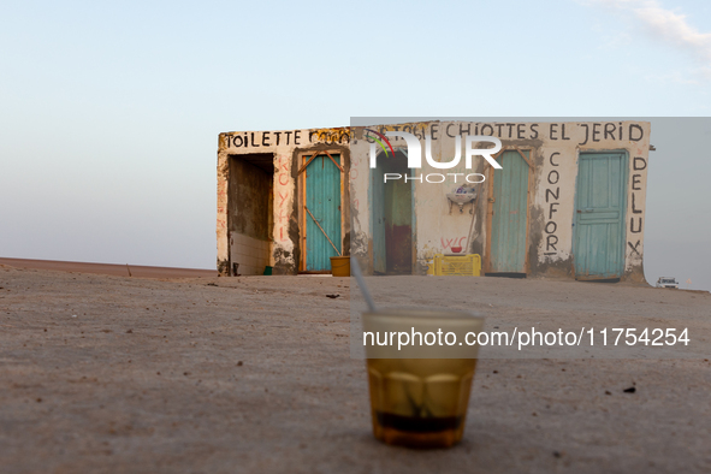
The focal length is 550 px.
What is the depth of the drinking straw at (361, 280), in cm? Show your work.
Endpoints: (351, 256), (373, 312)
Actual size ≈ 14.4 cm
Apparent size = sqrt((373 - 351)^2 + (312 - 256)^2) = 60 px
Distance = focal length * actual size / apparent size = 550 * 14.4 / 60 = 132.0 cm
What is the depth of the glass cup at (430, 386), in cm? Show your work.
Endpoints: (422, 309), (422, 446)
Actual size ≈ 31.9 cm
Apparent size = 446 - 309 = 137 px
Distance = focal length * actual size / apparent size = 550 * 31.9 / 137 = 128.1 cm
